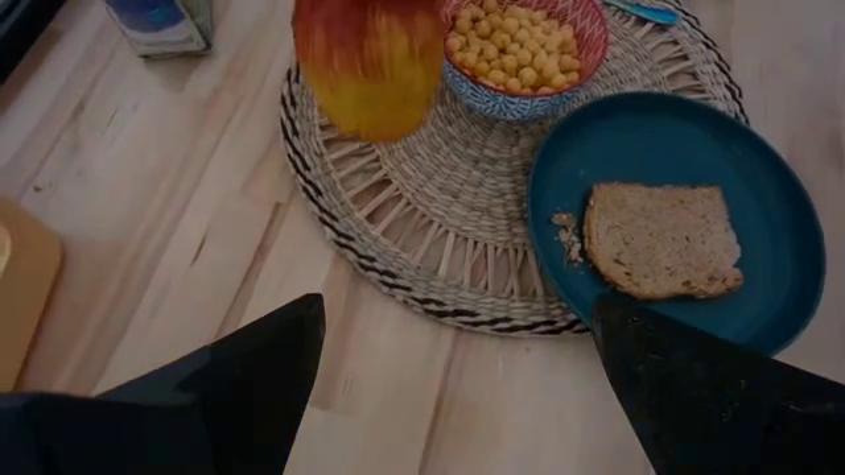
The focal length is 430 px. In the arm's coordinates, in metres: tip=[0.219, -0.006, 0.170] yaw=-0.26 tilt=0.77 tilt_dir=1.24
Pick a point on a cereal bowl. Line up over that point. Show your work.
Cereal bowl: pixel (526, 46)
Spot straight below the gripper: (423, 384)
Error right in the picture ≈ 0.065 m
Error up in the picture ≈ 0.215 m
Picture right, in the arm's axes = (cos(yaw), sin(yaw)) = (cos(-0.26), sin(-0.26)) = (0.966, -0.257)
Picture up, in the arm's axes = (-sin(yaw), cos(yaw)) = (0.257, 0.966)
Move = error right · picture right + error up · picture up = 0.065 · (0.966, -0.257) + 0.215 · (0.257, 0.966) = (0.118, 0.191) m
Target = tip + move = (0.219, -0.006) + (0.118, 0.191) = (0.337, 0.185) m
Distance to move = √(0.118² + 0.191²) = 0.225 m
Lined up to begin with (within 0.02 m)? 0.225 ≥ 0.02, so no
